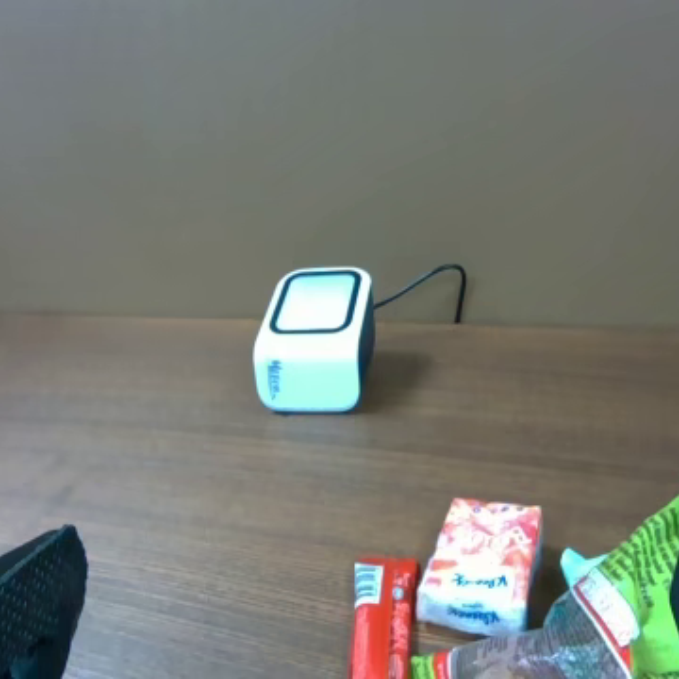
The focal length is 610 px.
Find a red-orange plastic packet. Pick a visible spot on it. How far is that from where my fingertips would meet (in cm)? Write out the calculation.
Where the fingertips would meet: at (377, 562), depth ≈ 9.5 cm
Red-orange plastic packet: at (387, 576), depth ≈ 32.7 cm
Ahead = object depth − fingertip depth = 32.7 − 9.5 = 23.2 cm
Right of the fingertips ≈ 0.5 cm
Down from the fingertips ≈ 9.3 cm
Distance = √(ahead² + right² + down²) = √(23.2² + 0.5² + 9.3²) = 25.0 cm
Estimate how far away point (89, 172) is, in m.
0.692
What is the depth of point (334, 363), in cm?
48.5
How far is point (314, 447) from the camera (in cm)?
46.1
